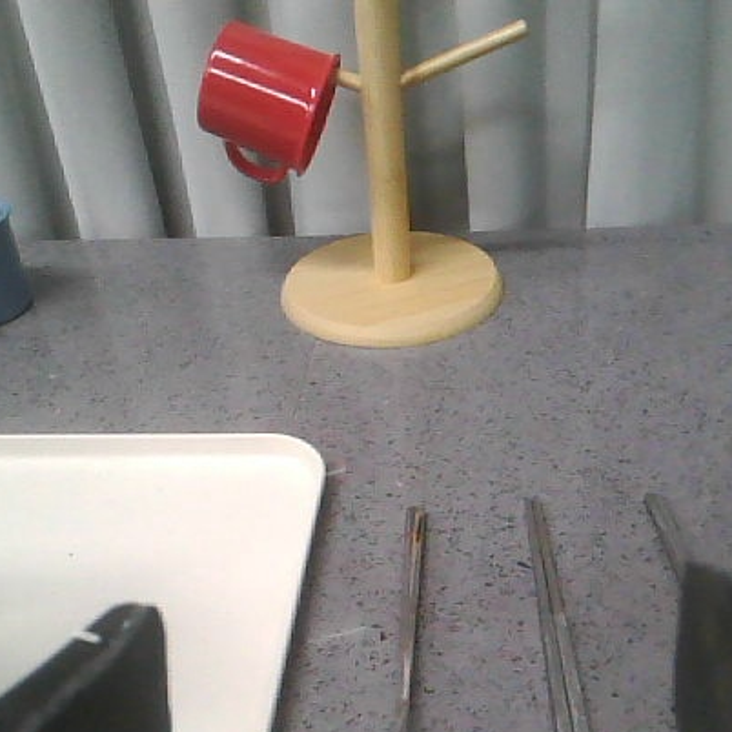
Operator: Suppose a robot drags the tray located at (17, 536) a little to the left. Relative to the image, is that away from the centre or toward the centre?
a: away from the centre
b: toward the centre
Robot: a
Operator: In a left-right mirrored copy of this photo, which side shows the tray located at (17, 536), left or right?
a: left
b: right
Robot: b
